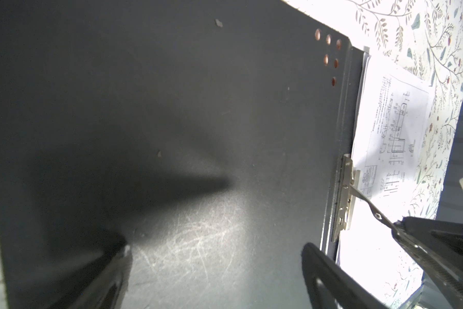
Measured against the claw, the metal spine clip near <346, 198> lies right.
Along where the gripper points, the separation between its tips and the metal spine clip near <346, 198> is 9.4 centimeters.
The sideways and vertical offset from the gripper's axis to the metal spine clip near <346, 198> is 15.2 centimeters right and 4.4 centimeters down.
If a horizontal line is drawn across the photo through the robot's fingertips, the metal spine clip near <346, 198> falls above it.
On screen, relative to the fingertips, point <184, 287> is lower.
